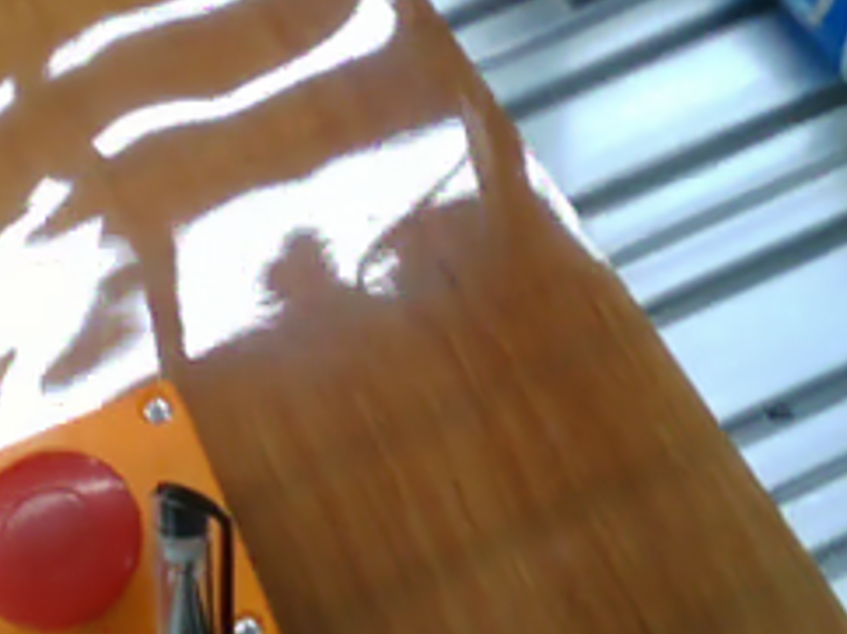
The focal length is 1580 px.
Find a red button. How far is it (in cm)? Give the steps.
Position in the image: (54, 527)
Endpoints: (14, 464), (91, 618)
Span in pixels = √((91 − 14)² + (618 − 464)²) = 172 px
Physical span ≈ 3.8 cm
Distance from the camera = focal length × physical span ÷ span in pixels = 1580 × 3.8 ÷ 172 = 34.9 cm
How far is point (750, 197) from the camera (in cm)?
46.2
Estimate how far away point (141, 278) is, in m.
0.471
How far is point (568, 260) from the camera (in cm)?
45.5
